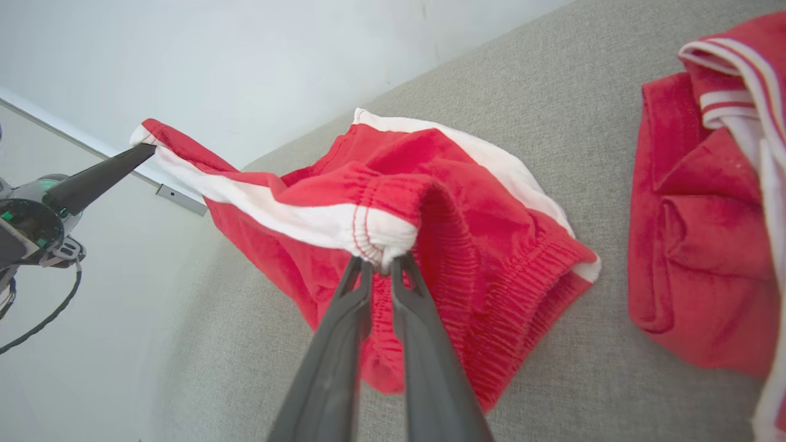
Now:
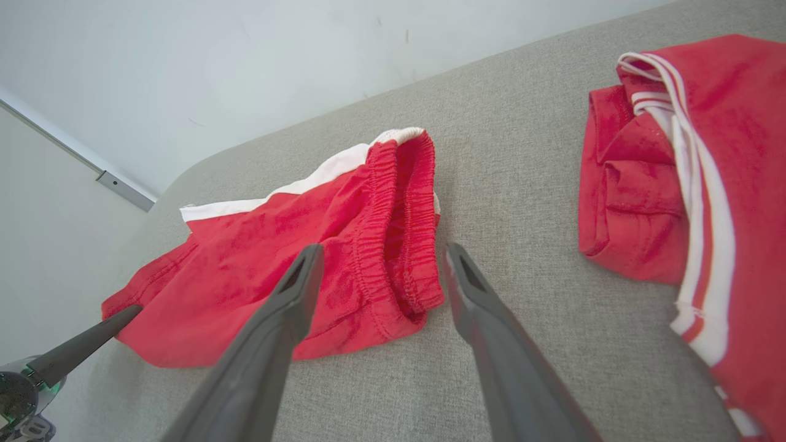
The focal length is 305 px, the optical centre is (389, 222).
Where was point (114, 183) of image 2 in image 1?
[172, 194]
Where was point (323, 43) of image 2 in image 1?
[336, 35]
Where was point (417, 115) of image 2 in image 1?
[434, 118]
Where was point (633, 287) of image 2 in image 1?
[697, 373]
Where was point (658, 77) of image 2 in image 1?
[738, 74]
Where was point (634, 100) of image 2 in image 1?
[703, 105]
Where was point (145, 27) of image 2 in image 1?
[167, 47]
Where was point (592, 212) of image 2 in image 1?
[644, 263]
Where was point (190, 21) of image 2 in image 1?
[205, 35]
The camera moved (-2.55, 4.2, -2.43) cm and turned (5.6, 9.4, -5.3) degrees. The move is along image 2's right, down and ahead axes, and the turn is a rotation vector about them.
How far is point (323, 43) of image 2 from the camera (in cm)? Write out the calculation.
In image 1: (336, 35)
Lens distortion: small
Without the rotation = (336, 35) rotated by (-5.6, -9.4, 5.3) degrees = (303, 62)
Parallax in x = 303 - 323 = -20 px
Pixels from centre = 303 - 389 = -86 px
Depth = (focal length * move right - pixels from centre * move ahead) / parallax = (305 * (-2.55) - (-86) * (-2.43)) / (-20) = (-777.75 - 208.98) / (-20) = -986.73 / (-20) = 49.3 cm
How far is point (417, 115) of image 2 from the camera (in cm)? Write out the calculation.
In image 1: (434, 118)
Lens distortion: small
Without the rotation = (434, 118) rotated by (-5.6, -9.4, 5.3) degrees = (391, 154)
Parallax in y = 154 - 115 = 39 px
Pixels from centre = 154 - 222 = -68 px
Depth = (focal length * move down - pixels from centre * move ahead) / parallax = (305 * 4.2 - (-68) * (-2.43)) / 39 = (1281 - 165.24) / 39 = 1115.76 / 39 = 28.6 cm
